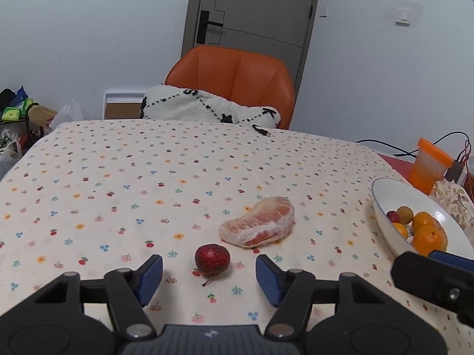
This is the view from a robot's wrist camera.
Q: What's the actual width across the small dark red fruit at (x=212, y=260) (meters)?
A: Somewhere near 0.025 m.
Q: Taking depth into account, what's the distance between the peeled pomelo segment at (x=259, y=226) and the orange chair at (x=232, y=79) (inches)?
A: Straight line: 31.2 in.
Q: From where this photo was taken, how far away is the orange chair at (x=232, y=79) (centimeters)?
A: It's about 82.8 cm away.
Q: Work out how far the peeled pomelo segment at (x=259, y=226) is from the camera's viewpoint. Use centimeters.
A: I'd say 20.1 cm.
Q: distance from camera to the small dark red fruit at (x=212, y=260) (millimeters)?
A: 162 mm.
